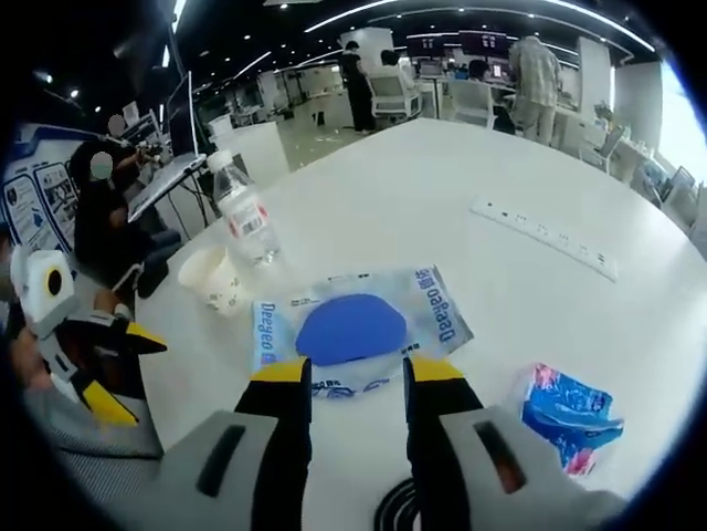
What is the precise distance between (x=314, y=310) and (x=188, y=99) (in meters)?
0.586

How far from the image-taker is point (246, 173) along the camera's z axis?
1.667 meters

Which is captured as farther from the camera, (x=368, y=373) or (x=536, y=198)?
(x=536, y=198)

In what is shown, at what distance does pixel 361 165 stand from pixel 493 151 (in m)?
0.372

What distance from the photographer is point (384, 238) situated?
12.76 inches

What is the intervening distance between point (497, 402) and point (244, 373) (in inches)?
9.89

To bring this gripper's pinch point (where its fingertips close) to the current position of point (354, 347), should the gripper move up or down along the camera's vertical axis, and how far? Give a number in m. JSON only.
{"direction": "down", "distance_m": 0.025}

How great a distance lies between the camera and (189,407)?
177 millimetres

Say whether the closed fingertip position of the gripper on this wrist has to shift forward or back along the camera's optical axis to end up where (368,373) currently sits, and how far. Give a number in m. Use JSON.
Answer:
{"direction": "forward", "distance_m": 0.062}

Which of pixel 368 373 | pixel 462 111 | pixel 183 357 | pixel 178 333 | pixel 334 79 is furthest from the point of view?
pixel 334 79

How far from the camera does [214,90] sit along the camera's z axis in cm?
341.0

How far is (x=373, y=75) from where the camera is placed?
84.31 inches

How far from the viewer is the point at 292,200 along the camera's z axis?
1.500ft

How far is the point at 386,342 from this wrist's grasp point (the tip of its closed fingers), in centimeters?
8.0

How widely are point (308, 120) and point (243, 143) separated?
3353 mm

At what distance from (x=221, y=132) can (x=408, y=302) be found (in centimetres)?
295.4

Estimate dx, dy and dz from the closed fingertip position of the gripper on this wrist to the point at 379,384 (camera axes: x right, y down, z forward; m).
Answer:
(0.008, 0.052, 0.054)

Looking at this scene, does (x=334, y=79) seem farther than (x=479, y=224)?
Yes

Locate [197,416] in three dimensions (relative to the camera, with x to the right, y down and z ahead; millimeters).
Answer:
(-178, 173, 169)

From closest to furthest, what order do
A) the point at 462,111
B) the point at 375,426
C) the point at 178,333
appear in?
the point at 375,426 < the point at 178,333 < the point at 462,111

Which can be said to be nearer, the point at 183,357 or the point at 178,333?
the point at 183,357

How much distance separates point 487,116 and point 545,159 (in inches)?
66.59

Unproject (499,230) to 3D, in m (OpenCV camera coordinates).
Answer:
(0.210, -0.045, 0.298)

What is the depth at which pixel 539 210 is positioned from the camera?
31.4cm

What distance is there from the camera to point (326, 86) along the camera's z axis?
3853 millimetres

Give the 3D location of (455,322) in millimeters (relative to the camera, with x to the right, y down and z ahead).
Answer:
(90, 56, 196)

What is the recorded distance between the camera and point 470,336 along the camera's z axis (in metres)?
0.182
